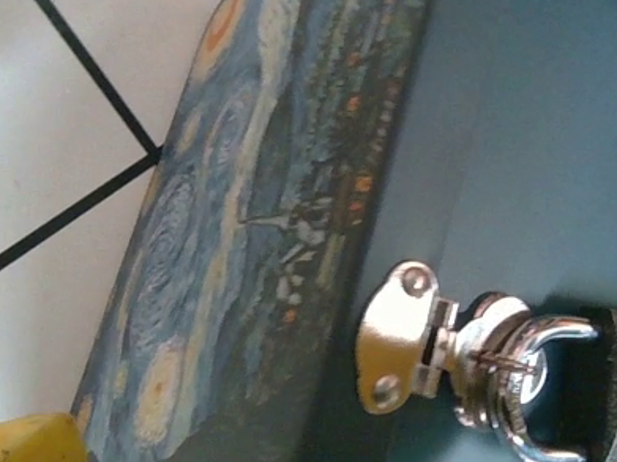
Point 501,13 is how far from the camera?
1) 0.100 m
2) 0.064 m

1

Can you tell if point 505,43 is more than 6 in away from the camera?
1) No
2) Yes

1

